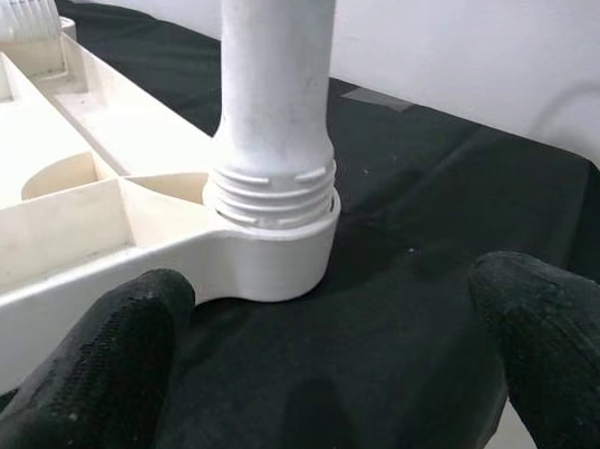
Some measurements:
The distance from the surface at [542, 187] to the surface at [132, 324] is 12.3in.
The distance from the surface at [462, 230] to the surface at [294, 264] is 4.8in.
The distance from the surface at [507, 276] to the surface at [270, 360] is 4.3in.
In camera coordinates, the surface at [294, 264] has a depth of 7.3in.
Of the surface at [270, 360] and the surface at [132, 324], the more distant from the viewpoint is the surface at [270, 360].
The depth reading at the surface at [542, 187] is 12.3in.
